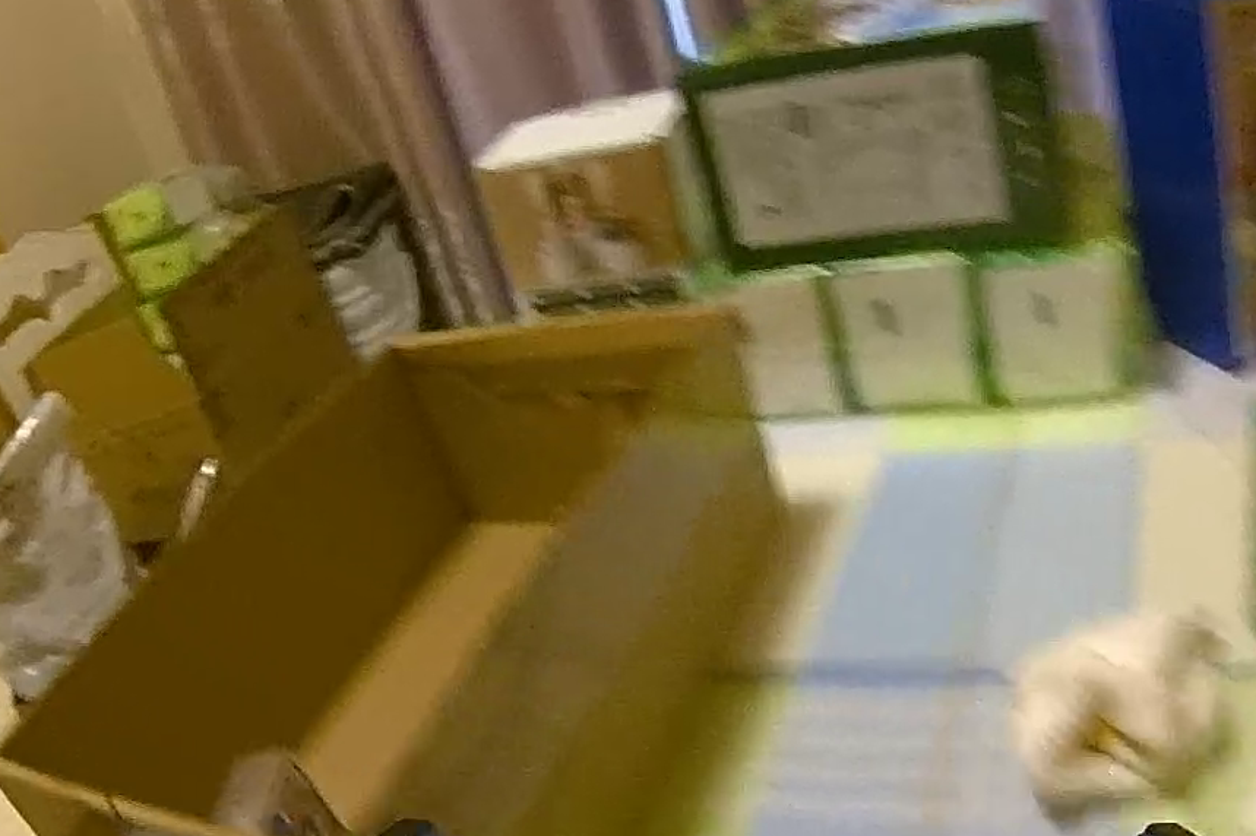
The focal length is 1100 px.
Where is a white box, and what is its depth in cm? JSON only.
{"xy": [908, 335], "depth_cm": 61.7}
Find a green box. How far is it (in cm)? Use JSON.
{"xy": [876, 110], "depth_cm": 54.1}
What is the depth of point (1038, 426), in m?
0.609
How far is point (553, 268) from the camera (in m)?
0.681
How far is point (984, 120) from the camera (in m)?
0.530
